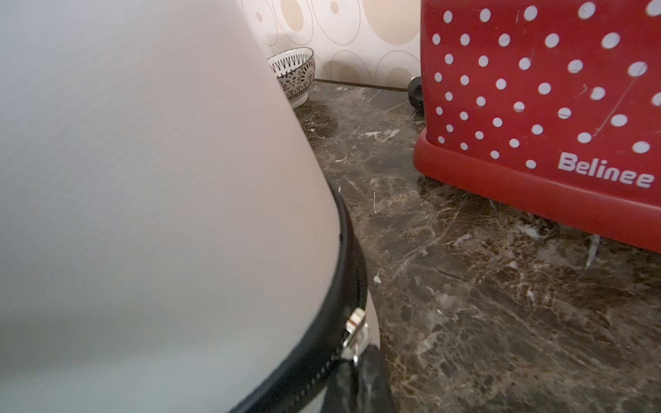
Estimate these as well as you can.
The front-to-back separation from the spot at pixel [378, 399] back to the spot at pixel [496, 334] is 96 mm.
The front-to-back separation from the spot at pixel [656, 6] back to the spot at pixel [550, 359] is 46 mm.
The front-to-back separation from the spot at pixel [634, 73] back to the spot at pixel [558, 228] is 74 mm.
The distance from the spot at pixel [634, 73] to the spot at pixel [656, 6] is 25 mm.
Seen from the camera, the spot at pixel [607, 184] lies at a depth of 151 mm.
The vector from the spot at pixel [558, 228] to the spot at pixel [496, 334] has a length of 89 mm.
